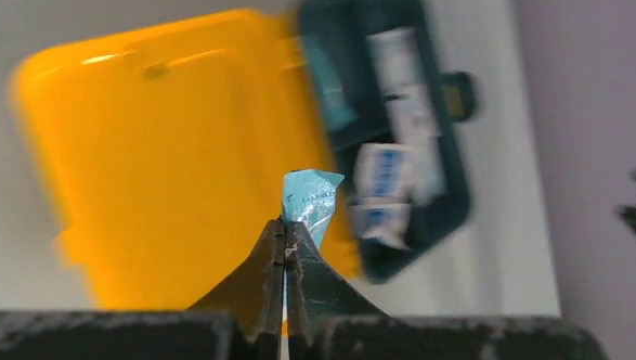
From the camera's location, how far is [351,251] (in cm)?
33.4

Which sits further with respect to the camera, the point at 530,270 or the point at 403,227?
the point at 530,270

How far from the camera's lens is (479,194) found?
67.4cm

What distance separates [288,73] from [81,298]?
0.221 meters

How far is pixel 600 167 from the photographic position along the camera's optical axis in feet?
2.542

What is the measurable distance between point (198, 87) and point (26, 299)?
188mm

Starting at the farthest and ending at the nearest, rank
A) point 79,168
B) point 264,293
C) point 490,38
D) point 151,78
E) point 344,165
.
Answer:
point 490,38
point 344,165
point 151,78
point 79,168
point 264,293

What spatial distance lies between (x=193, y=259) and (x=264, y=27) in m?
0.161

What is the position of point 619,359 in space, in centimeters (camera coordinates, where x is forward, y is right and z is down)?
(83.6, 51.9, 30.9)

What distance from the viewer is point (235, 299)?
0.083 meters

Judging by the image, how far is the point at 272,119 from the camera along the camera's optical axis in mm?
319

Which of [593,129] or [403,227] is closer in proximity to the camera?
[403,227]

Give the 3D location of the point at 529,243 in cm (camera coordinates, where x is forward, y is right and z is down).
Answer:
(76.0, 33.4, 10.0)

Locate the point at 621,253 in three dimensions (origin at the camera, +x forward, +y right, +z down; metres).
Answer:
(0.786, 0.493, 0.119)

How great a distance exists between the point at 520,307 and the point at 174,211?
61.8 cm

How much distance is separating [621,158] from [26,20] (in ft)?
2.665

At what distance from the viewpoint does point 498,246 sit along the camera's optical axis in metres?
0.703

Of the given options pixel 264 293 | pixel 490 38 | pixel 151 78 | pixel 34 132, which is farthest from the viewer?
pixel 490 38

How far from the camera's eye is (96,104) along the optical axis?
10.77 inches

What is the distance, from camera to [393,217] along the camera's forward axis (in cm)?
37.9

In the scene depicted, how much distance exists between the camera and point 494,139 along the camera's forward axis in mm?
706

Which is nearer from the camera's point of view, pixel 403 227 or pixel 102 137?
pixel 102 137

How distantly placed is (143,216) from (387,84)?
22.4cm
